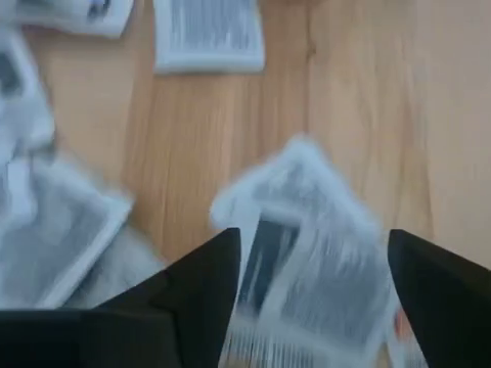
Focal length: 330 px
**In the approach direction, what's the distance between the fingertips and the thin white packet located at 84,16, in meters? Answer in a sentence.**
Only counting the approach direction, the thin white packet located at 84,16 is forward of the fingertip plane by 0.06m.

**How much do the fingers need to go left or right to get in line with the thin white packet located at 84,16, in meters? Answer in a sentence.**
The lateral move that lines the hand up with the thin white packet located at 84,16 is 0.10m left.

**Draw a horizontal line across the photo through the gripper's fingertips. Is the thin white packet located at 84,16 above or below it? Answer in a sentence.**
In the photo, the thin white packet located at 84,16 is above the gripper's fingertips.

